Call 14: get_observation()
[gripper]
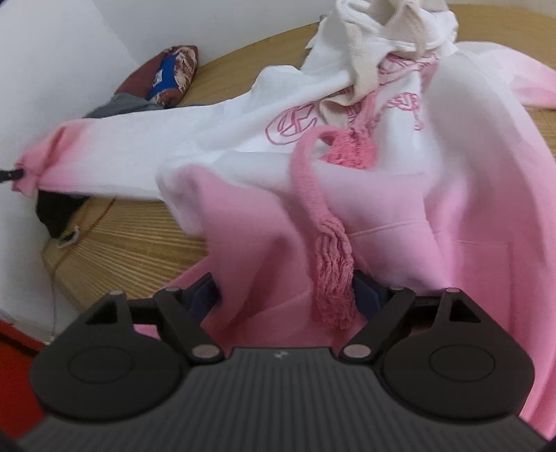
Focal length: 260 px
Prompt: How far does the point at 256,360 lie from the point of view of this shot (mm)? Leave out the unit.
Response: 57

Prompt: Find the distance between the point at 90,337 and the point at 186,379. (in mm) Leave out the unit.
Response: 35

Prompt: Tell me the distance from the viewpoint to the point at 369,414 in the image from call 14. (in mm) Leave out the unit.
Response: 39

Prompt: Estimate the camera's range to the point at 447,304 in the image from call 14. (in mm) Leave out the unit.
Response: 77

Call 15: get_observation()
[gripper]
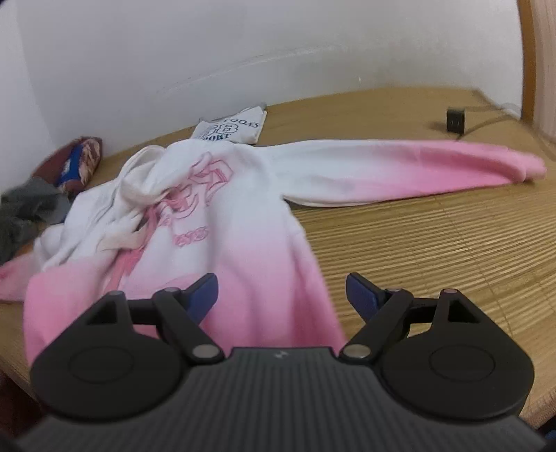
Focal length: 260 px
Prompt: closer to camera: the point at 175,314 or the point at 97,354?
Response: point at 97,354

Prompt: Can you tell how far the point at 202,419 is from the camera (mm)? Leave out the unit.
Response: 39

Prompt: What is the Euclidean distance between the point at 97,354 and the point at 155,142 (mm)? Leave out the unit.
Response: 827

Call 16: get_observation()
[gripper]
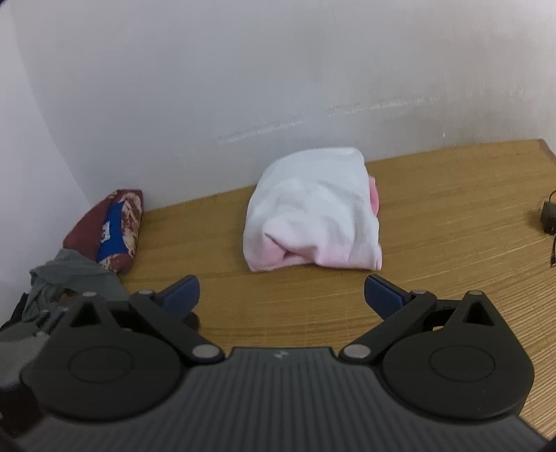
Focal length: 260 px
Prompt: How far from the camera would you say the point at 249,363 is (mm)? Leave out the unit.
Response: 60

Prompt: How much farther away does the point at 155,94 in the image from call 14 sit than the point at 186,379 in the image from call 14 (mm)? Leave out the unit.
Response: 668

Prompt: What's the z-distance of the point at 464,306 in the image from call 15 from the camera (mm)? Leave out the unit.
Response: 77

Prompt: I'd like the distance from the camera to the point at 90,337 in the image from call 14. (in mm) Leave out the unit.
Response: 55

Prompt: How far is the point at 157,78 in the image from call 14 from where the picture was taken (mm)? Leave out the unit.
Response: 706

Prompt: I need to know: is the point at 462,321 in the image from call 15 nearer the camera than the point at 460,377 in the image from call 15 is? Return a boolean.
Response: false

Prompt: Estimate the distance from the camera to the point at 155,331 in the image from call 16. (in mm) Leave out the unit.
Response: 70

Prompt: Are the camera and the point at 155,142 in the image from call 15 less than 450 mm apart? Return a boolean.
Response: false

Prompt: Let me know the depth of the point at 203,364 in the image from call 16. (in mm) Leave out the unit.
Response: 61

